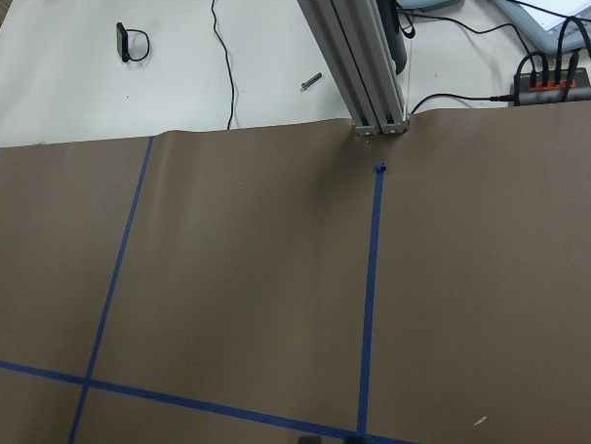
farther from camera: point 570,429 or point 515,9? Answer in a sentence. Point 515,9 is deeper.
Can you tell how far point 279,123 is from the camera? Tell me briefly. 81.0 cm from the camera.
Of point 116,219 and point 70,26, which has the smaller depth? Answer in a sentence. That would be point 116,219.
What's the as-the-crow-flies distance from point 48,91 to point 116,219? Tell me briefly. approx 58.5 cm
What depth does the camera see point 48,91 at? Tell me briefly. Around 110.8 cm.
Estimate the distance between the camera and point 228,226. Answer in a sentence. It's roughly 64.8 cm from the lens.
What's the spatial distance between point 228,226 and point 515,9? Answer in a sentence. It comes to 54.1 cm.
